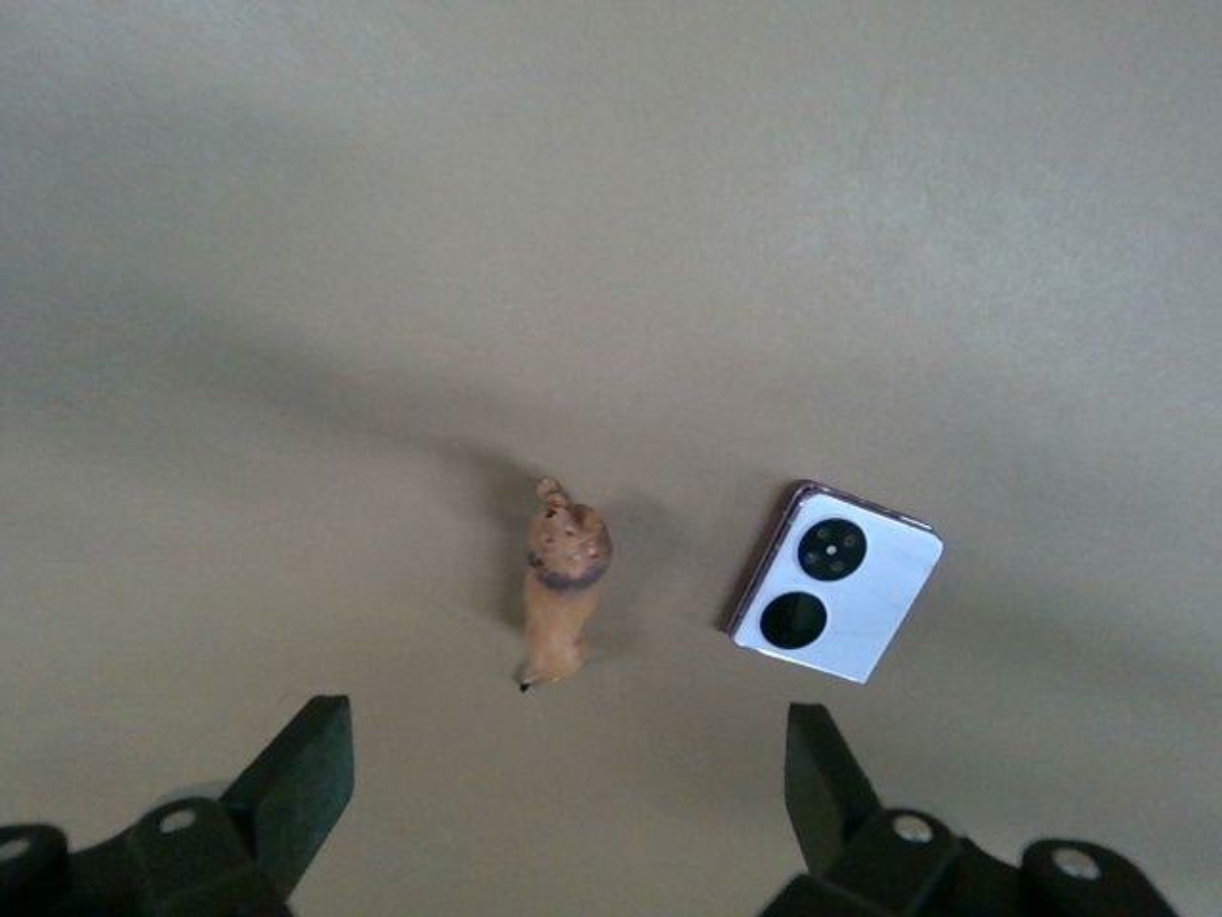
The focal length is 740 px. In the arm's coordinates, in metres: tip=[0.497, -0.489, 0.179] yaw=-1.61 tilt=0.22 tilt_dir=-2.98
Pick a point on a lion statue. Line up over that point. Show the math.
Lion statue: at (564, 583)
Going straight down, the gripper lands at: (574, 552)
Gap right in the image ≈ -0.004 m
Gap up in the image ≈ -0.014 m
Image right, in the arm's axes = (cos(yaw), sin(yaw)) = (cos(-1.61), sin(-1.61)) = (-0.039, -0.999)
Image up, in the arm's axes = (-sin(yaw), cos(yaw)) = (0.999, -0.039)
Move = gap right * image right + gap up * image up = -0.004 * (-0.039, -0.999) + (-0.014) * (0.999, -0.039) = (-0.014, 0.005) m
New position = tip + move = (0.497, -0.489) + (-0.014, 0.005) = (0.483, -0.484) m
Length of the move = sqrt((-0.014)^2 + 0.005^2) = 0.015 m
Already lined up (within 0.02 m)? 0.015 < 0.02, so yes
